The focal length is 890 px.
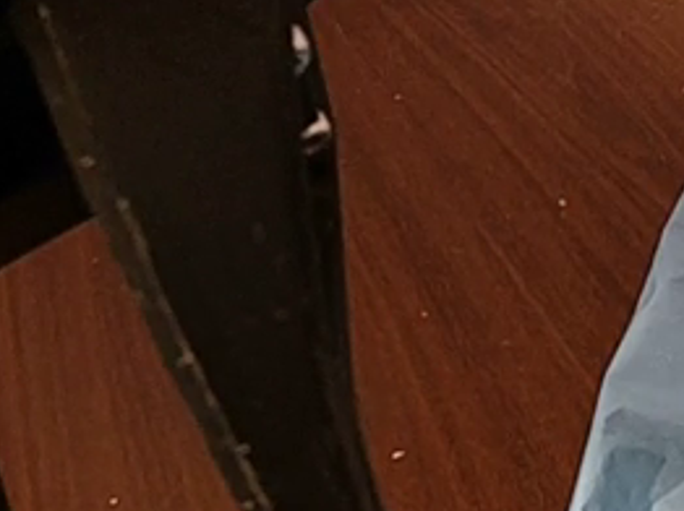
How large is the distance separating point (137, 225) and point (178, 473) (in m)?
0.325

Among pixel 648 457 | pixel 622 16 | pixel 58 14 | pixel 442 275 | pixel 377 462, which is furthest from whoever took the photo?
pixel 622 16

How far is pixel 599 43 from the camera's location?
0.500 m

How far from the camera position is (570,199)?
42.2 centimetres

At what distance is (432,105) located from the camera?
19.43 inches

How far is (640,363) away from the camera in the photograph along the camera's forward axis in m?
0.270

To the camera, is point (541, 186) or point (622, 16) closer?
point (541, 186)

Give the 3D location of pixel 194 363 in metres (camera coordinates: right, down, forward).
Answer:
(-0.011, 0.008, 0.065)

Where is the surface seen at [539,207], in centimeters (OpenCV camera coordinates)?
(9.5, -2.4, 42.2)

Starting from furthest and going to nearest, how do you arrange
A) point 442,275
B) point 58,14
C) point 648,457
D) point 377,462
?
point 442,275 → point 377,462 → point 648,457 → point 58,14

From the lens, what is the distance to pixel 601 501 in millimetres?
247

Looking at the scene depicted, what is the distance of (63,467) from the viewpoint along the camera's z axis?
385mm

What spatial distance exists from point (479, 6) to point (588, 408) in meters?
0.304

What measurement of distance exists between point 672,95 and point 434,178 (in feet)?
0.461

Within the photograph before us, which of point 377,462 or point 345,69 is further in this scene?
point 345,69

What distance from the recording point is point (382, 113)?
0.500 metres

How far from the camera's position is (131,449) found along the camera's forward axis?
384mm

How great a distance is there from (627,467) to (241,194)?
0.223 meters

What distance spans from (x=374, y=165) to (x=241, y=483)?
409 mm

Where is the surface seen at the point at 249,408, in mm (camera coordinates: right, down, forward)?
(-7, 11, 66)

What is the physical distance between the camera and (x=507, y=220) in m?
0.422

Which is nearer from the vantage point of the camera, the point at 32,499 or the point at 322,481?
the point at 322,481
